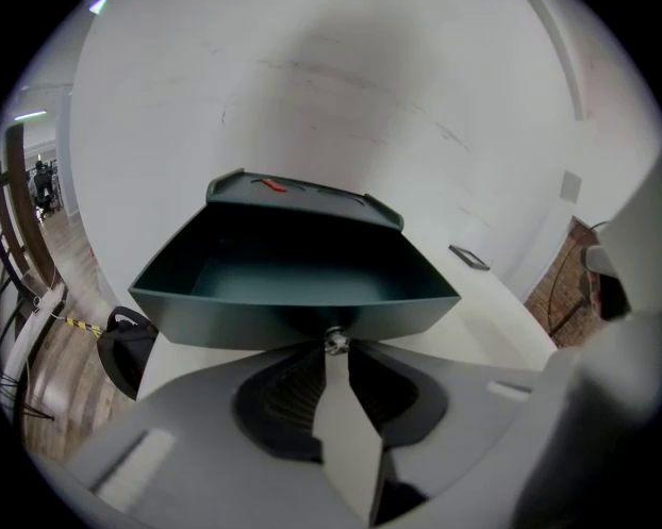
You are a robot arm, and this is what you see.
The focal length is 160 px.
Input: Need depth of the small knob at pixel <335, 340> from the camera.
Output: 0.100 m.
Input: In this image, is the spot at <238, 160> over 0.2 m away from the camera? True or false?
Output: True.
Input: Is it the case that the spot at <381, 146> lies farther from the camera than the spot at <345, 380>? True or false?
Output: True.
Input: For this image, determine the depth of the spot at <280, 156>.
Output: 0.253 m.
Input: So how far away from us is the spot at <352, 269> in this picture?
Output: 0.205 m.
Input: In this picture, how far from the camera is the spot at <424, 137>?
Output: 0.267 m.
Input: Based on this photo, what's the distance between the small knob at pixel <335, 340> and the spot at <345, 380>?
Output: 0.037 m.
